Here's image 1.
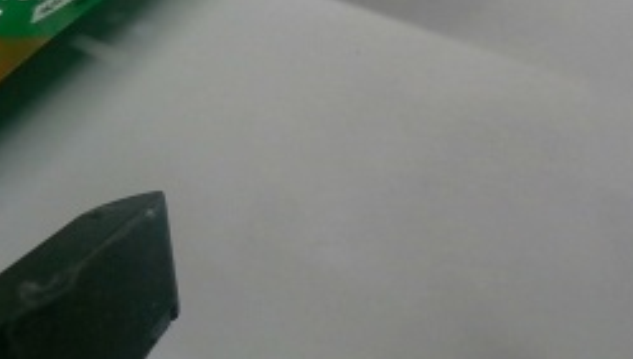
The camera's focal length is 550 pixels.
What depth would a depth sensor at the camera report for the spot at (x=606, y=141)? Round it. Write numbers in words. seventeen centimetres
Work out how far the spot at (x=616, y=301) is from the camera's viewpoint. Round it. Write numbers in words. fourteen centimetres
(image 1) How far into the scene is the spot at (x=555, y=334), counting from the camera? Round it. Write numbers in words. fourteen centimetres
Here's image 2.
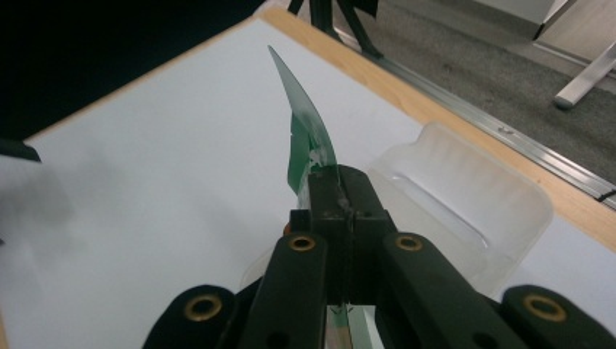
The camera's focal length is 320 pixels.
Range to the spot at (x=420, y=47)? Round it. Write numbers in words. one hundred forty-three centimetres
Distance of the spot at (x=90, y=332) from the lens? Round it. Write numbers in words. thirty-one centimetres
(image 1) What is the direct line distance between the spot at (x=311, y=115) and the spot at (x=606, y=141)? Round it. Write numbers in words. ten centimetres
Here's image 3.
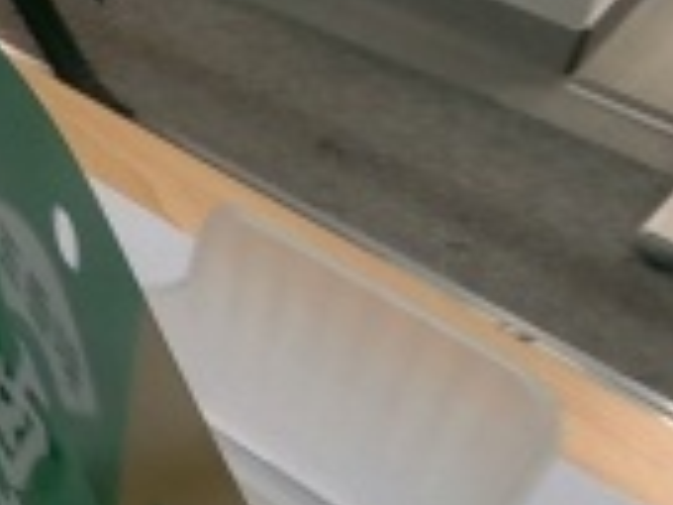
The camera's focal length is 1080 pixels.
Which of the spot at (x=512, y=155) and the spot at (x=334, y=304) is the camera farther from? the spot at (x=512, y=155)
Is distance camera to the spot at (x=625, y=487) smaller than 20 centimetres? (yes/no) no
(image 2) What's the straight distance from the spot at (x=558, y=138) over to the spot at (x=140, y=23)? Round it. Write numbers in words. one hundred fifty centimetres
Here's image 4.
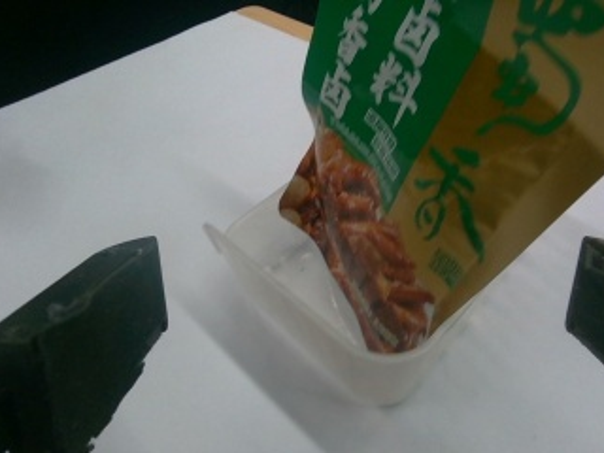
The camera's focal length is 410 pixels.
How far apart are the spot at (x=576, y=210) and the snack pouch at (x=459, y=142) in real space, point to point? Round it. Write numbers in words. twenty-three centimetres
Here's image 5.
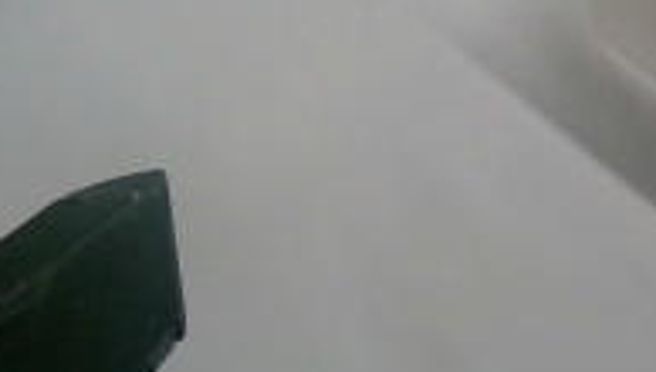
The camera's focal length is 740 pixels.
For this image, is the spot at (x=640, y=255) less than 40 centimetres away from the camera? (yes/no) yes
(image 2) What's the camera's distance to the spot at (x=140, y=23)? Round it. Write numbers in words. one hundred four centimetres
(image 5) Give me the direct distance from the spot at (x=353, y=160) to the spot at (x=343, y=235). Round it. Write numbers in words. three centimetres
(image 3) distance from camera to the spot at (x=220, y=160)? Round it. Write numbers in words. one hundred fifty centimetres
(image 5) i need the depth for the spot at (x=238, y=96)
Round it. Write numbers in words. twenty-seven centimetres
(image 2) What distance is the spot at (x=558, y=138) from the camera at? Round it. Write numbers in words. one hundred eleven centimetres
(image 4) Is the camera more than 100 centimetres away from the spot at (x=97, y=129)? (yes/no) no
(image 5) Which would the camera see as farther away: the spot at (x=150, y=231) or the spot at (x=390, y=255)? the spot at (x=390, y=255)
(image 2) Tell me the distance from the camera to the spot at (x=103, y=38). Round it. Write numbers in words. ninety-eight centimetres
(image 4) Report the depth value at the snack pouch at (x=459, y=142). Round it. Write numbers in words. fourteen centimetres
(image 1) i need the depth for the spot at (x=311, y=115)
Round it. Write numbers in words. twenty centimetres
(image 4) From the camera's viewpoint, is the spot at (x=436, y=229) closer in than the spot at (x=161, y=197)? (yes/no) yes
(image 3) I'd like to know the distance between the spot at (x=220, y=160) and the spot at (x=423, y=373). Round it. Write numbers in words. one hundred twenty centimetres
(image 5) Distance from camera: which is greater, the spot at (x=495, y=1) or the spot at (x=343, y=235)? the spot at (x=495, y=1)
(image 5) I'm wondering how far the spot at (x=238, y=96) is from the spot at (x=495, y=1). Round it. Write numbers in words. ten centimetres
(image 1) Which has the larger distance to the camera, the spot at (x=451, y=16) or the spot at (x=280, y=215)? the spot at (x=451, y=16)
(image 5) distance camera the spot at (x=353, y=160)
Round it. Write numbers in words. twenty-five centimetres
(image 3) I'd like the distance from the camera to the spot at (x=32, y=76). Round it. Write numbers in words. fifty-five centimetres
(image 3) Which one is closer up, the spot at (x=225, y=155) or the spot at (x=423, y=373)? the spot at (x=423, y=373)
